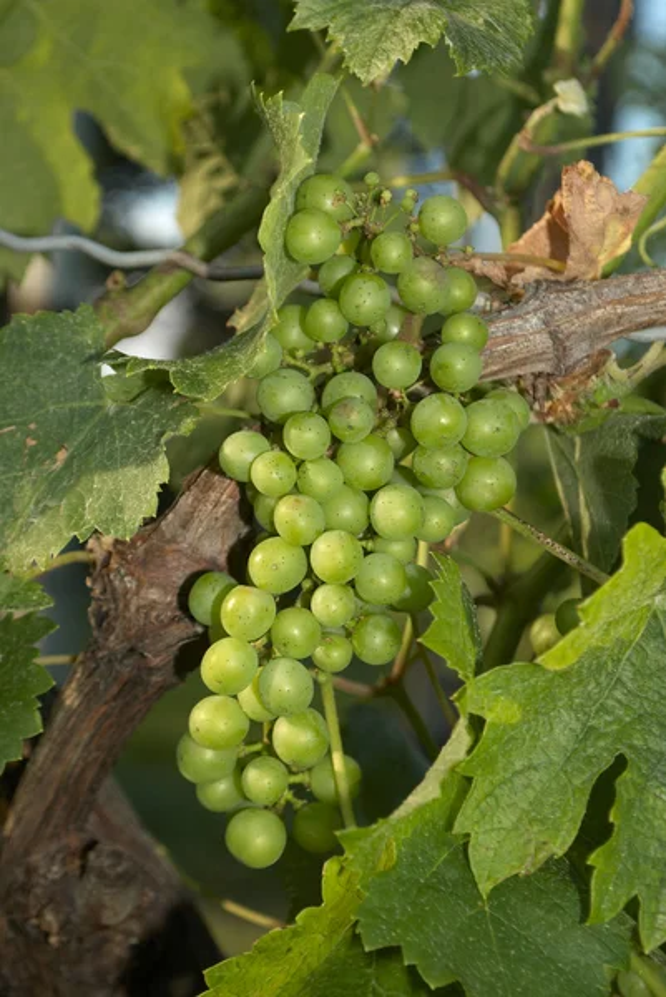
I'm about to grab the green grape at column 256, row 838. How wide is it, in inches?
0.6 in, roughly.
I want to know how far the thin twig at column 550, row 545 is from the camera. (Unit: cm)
Depth: 41.7 cm.
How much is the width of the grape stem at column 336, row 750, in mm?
Looks like 3 mm.
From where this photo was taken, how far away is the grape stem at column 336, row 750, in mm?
About 413 mm.
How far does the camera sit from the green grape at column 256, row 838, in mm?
Its depth is about 411 mm.
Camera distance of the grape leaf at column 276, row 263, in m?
That's 0.386 m.
